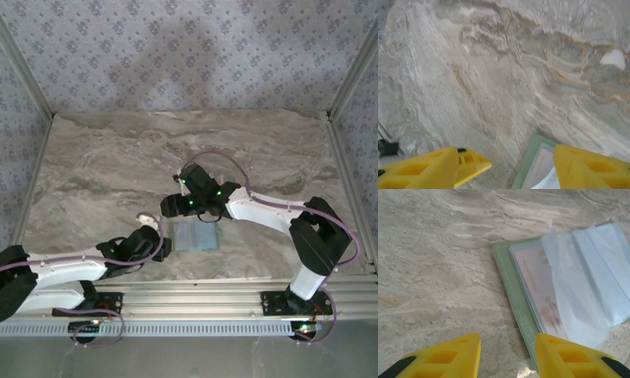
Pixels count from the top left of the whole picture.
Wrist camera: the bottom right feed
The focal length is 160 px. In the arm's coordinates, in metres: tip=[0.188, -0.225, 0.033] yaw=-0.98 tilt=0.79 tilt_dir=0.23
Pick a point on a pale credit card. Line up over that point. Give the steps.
Pale credit card: at (537, 287)
Where the gripper would land: (498, 339)
Error right in the image ≈ 0.033 m
Error up in the image ≈ 0.040 m
Image right, in the arm's axes = (cos(yaw), sin(yaw)) = (cos(-0.98), sin(-0.98)) = (0.557, -0.830)
Image up, in the arm's axes = (-sin(yaw), cos(yaw)) = (0.830, 0.557)
Move = error right × image right + error up × image up = 0.033 × (0.557, -0.830) + 0.040 × (0.830, 0.557) = (0.052, -0.005) m
Goal = tip + move = (0.188, -0.225) + (0.052, -0.005) = (0.240, -0.230) m
Distance to move = √(0.052² + (-0.005)²) = 0.052 m
Lined up already (within 0.02 m)? 0.052 ≥ 0.02, so no
